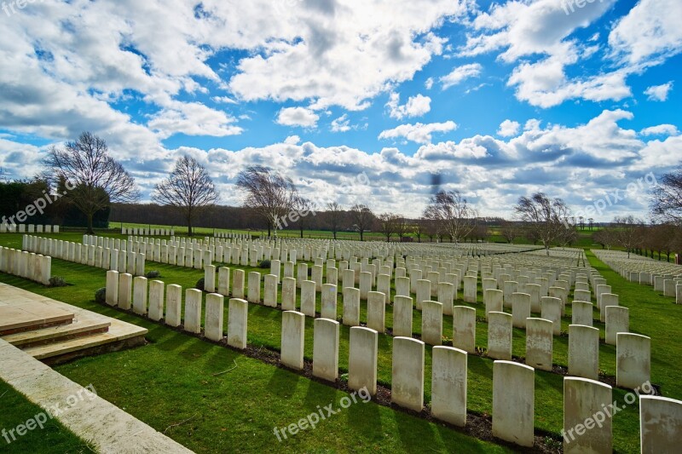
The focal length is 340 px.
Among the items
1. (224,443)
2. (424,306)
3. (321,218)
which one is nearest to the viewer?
(224,443)

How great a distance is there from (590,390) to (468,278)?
7.46 metres

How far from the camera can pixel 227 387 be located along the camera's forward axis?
419cm

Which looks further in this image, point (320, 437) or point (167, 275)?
point (167, 275)

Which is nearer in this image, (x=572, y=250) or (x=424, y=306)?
(x=424, y=306)

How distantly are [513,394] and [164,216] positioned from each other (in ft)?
218

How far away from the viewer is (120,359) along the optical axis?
5.01m

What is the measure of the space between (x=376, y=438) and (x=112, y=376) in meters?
3.51

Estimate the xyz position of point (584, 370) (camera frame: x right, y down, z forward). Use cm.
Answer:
(343, 203, 482)

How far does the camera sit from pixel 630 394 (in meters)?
4.41

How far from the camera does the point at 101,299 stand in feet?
26.5

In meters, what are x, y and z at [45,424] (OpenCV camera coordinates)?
(-2.64, 1.77, 3.07)

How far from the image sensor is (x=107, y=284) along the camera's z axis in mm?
7957

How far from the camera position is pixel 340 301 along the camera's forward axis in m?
9.36

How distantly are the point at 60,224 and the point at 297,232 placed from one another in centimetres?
4263

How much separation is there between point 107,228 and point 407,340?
4639cm

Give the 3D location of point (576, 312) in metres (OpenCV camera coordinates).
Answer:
(4.83, 1.75, 7.02)

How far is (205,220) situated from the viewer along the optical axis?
206 feet

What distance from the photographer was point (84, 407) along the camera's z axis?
3357 mm

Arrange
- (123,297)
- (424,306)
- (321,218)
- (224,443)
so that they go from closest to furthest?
(224,443) → (424,306) → (123,297) → (321,218)

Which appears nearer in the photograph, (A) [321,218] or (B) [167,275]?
(B) [167,275]

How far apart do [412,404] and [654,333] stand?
7.29m

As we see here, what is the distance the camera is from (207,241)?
23.0 meters
